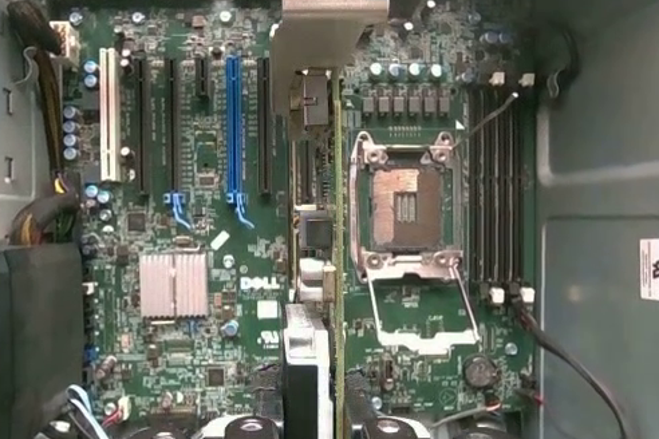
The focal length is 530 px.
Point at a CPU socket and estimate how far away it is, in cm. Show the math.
Pixel: (406, 209)
Opposite edges: (406, 145), (406, 275)
Apparent size = 275 - 145 = 130 px
Real size ≈ 8.7 cm
Distance from the camera = focal length * real size / apparent size = 530 * 8.7 / 130 = 35.5 cm
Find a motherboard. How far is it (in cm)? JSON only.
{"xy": [206, 229], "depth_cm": 35.7}
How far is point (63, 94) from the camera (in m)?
0.352
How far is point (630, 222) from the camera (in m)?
0.273
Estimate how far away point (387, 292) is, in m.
0.362
